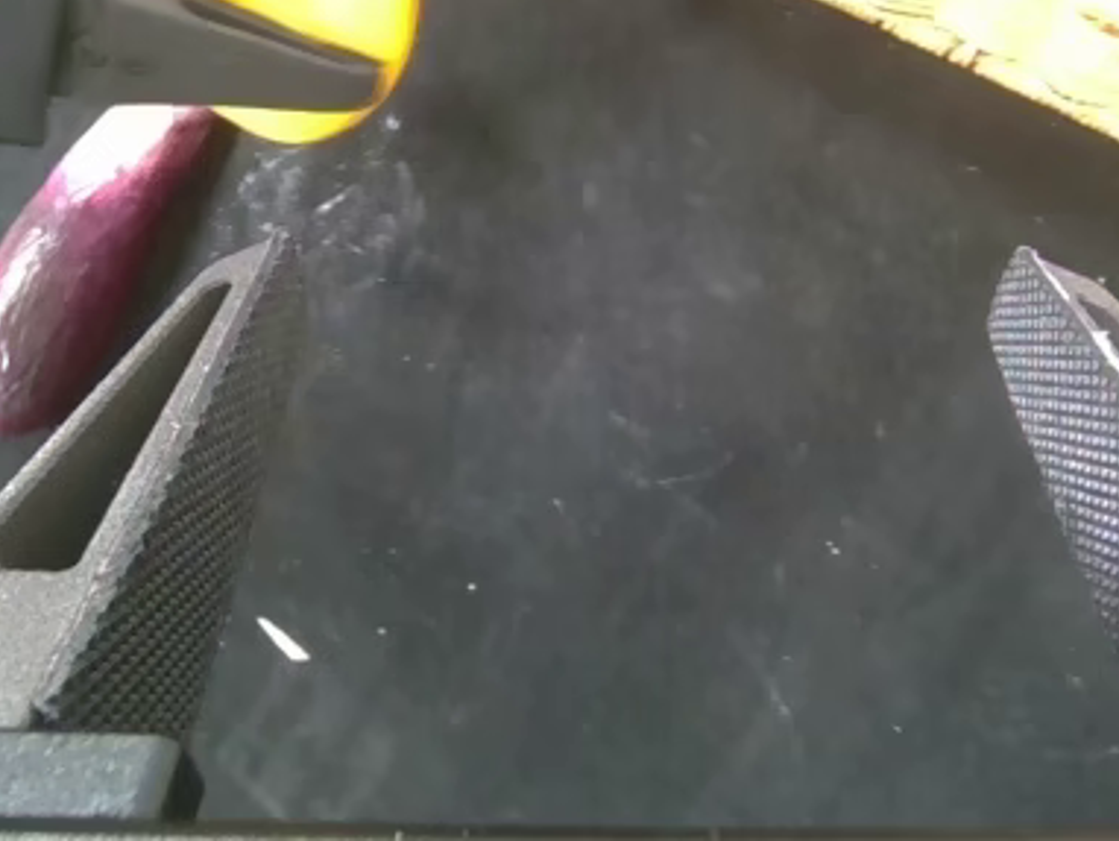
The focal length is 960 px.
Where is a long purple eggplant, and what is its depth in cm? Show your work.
Location: (39, 317)
Edges: (9, 226), (132, 288)
Span in pixels = sqrt((132 - 9)**2 + (288 - 226)**2) = 138 px
True span ~ 4.5 cm
Distance from the camera = focal length * true span / span in pixels = 960 * 4.5 / 138 = 31.3 cm
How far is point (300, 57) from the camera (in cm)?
22.5
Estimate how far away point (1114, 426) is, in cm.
10.5
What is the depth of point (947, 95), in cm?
28.0
